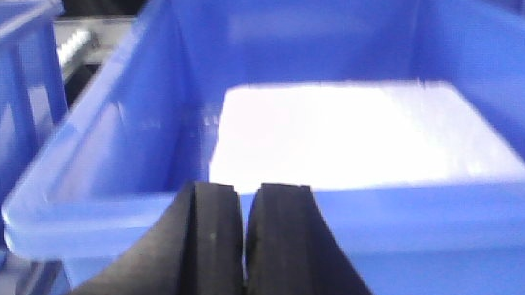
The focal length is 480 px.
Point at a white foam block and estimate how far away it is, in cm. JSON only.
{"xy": [385, 133], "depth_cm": 42.2}
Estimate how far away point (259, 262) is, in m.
0.09
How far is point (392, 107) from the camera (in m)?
0.47
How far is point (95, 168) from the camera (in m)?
0.26
